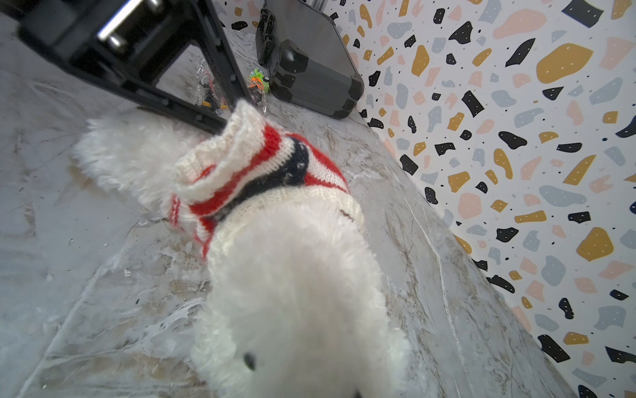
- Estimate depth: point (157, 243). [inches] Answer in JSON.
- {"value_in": 9.6}
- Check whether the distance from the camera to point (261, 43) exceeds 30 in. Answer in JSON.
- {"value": false}
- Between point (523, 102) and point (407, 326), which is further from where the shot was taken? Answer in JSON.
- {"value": "point (523, 102)"}
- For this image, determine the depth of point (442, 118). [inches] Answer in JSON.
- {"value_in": 22.0}
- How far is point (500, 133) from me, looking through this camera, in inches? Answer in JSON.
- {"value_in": 19.3}
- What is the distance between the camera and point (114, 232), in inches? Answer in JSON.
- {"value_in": 9.1}
